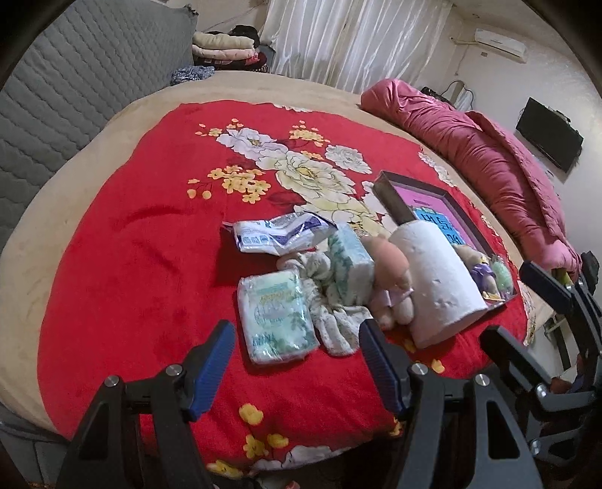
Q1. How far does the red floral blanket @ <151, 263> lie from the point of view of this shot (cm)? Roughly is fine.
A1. 19 cm

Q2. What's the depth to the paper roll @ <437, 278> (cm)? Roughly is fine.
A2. 19 cm

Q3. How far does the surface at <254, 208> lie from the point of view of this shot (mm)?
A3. 287 mm

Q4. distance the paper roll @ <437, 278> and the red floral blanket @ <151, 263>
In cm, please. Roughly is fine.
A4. 28 cm

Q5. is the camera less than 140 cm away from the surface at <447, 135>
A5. yes

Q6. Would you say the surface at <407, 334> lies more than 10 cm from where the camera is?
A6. yes

